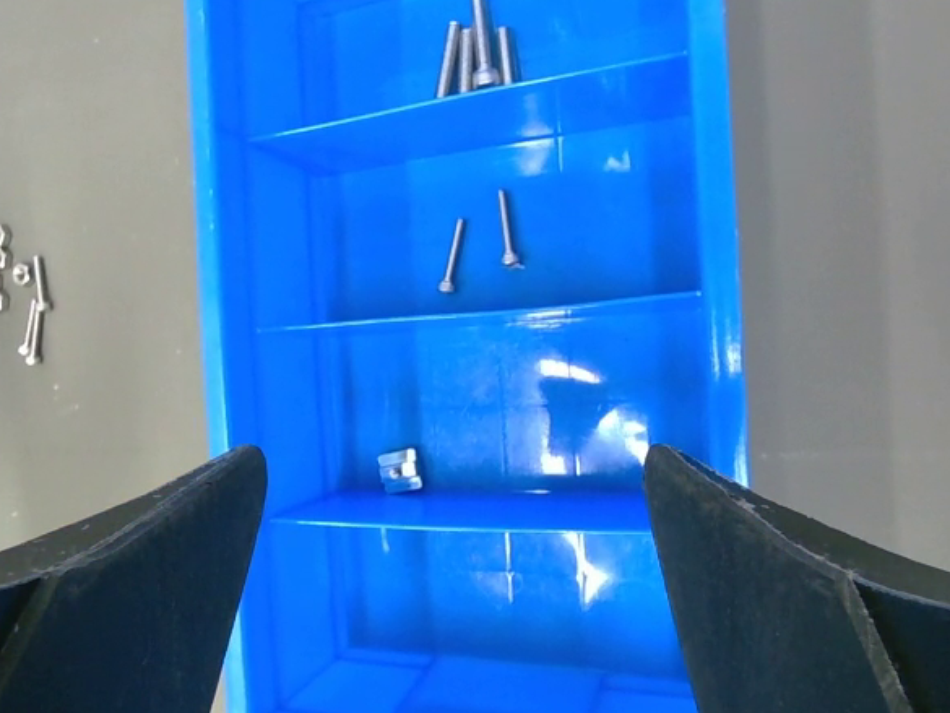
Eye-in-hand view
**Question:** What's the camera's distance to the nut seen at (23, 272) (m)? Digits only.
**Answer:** 0.401

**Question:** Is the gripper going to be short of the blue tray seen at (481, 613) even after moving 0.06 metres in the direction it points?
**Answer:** no

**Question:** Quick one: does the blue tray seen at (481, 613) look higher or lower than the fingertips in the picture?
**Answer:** lower

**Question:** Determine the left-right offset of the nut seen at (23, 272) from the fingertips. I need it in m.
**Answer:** left by 0.280

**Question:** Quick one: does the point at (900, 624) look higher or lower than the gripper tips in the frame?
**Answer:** lower

